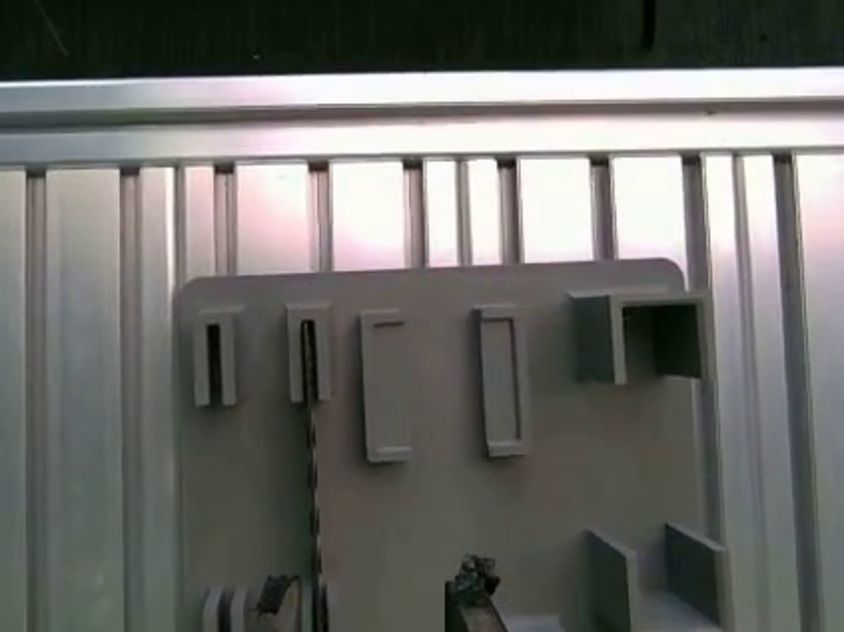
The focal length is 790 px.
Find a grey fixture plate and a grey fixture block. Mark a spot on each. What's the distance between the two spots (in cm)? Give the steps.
Grey fixture plate: pixel (483, 449), depth ~ 31.9 cm
Grey fixture block: pixel (683, 613), depth ~ 29.3 cm
Difference in the image plane ~ 8.9 cm
Depth difference = 31.9 - 29.3 = 2.6 cm
Straight-line distance = sqrt(difference in the image plane**2 + depth difference**2) = sqrt(8.9**2 + 2.6**2) = 9.3 cm
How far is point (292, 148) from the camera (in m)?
0.332
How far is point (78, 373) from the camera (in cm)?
32.5
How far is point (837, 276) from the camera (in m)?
0.333
